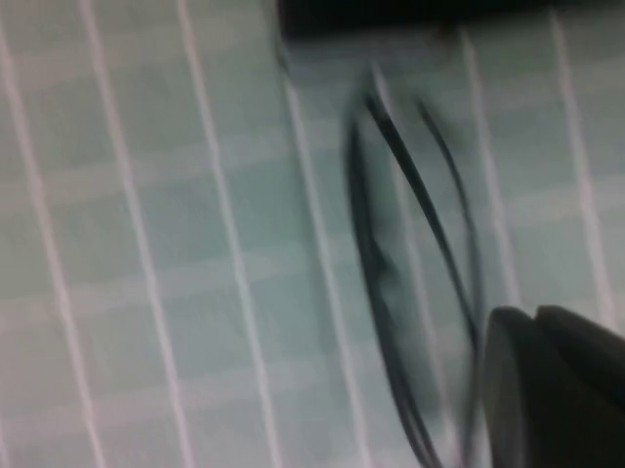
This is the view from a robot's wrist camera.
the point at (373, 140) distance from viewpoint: 0.269 metres
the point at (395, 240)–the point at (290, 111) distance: 0.075 metres
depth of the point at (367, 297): 0.273 metres
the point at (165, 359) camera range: 0.272 metres
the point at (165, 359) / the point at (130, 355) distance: 0.016 metres
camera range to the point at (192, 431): 0.273 metres
